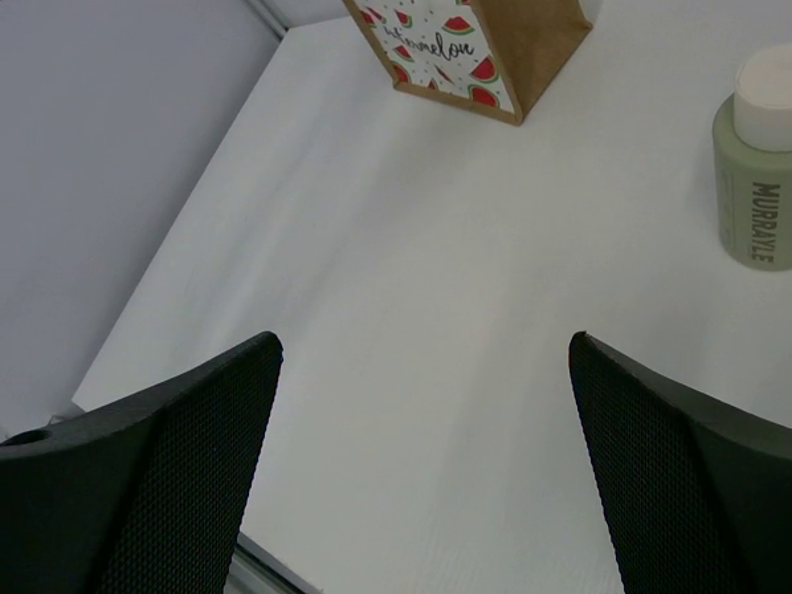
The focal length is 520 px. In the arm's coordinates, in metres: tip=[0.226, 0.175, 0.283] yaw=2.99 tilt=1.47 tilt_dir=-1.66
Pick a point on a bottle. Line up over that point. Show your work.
Bottle: pixel (782, 129)
Spot straight below the gripper: (627, 488)
Offset right in the image: about 0.134 m
Offset up in the image: about 0.138 m
Image right, in the arm's axes = (cos(yaw), sin(yaw)) = (cos(2.99), sin(2.99)) = (-0.989, 0.151)
Image up, in the arm's axes = (-sin(yaw), cos(yaw)) = (-0.151, -0.989)
Move = offset right * image right + offset up * image up = 0.134 * (-0.989, 0.151) + 0.138 * (-0.151, -0.989) = (-0.153, -0.116) m
Goal = tip + move = (0.226, 0.175) + (-0.153, -0.116) = (0.073, 0.059) m
Distance to move = sqrt((-0.153)^2 + (-0.116)^2) = 0.192 m
Already lined up (within 0.02 m)? 0.192 >= 0.02, so no
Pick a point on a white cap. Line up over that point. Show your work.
White cap: pixel (790, 86)
Spot straight below the gripper: (627, 488)
Offset right in the image: about 0.141 m
Offset up in the image: about 0.149 m
Image right, in the arm's axes = (cos(yaw), sin(yaw)) = (cos(2.99), sin(2.99)) = (-0.989, 0.151)
Image up, in the arm's axes = (-sin(yaw), cos(yaw)) = (-0.151, -0.989)
Move = offset right * image right + offset up * image up = 0.141 * (-0.989, 0.151) + 0.149 * (-0.151, -0.989) = (-0.162, -0.126) m
Goal = tip + move = (0.226, 0.175) + (-0.162, -0.126) = (0.064, 0.049) m
Distance to move = sqrt((-0.162)^2 + (-0.126)^2) = 0.205 m
Already lined up (within 0.02 m)? 0.205 >= 0.02, so no
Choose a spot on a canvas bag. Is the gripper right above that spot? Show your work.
Canvas bag: pixel (478, 40)
Spot straight below the gripper: (627, 488)
Offset right in the image: about -0.035 m
Offset up in the image: about 0.375 m
Image right, in the arm's axes = (cos(yaw), sin(yaw)) = (cos(2.99), sin(2.99)) = (-0.989, 0.151)
Image up, in the arm's axes = (-sin(yaw), cos(yaw)) = (-0.151, -0.989)
Move = offset right * image right + offset up * image up = -0.035 * (-0.989, 0.151) + 0.375 * (-0.151, -0.989) = (-0.022, -0.376) m
Goal = tip + move = (0.226, 0.175) + (-0.022, -0.376) = (0.204, -0.201) m
Distance to move = sqrt((-0.022)^2 + (-0.376)^2) = 0.377 m
Lined up (within 0.02 m)? 0.377 >= 0.02, so no
